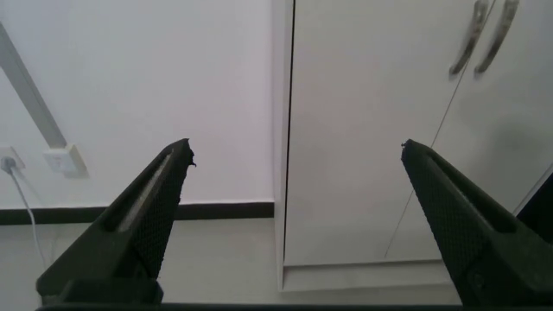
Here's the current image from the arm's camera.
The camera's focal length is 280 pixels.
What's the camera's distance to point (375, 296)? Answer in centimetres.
67.6

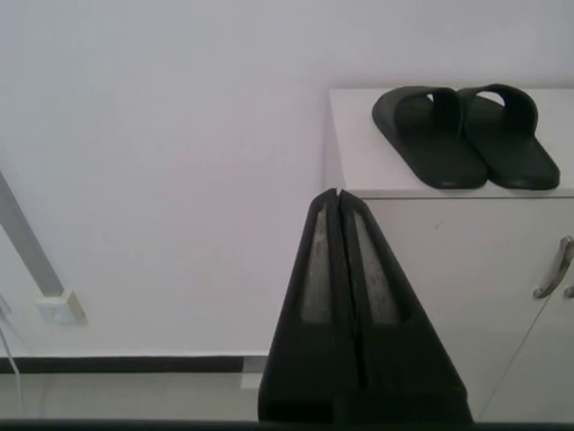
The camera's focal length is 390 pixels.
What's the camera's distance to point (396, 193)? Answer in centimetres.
32.6

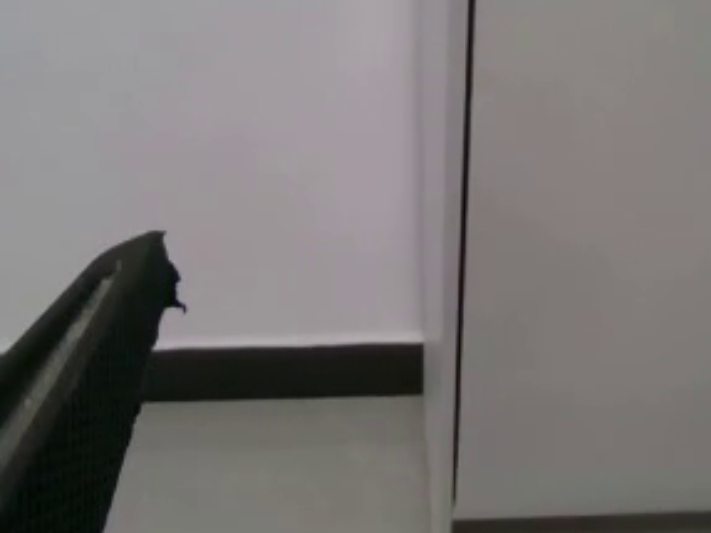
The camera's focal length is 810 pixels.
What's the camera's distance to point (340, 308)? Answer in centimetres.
74.3

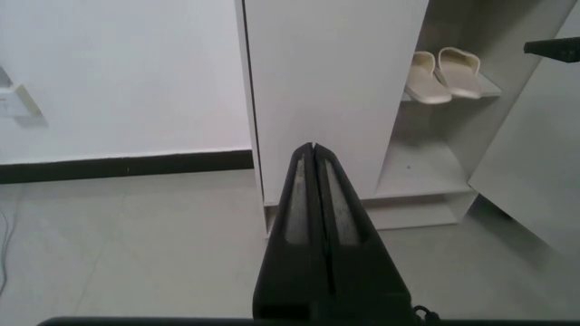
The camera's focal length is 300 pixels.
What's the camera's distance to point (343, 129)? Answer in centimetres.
47.6

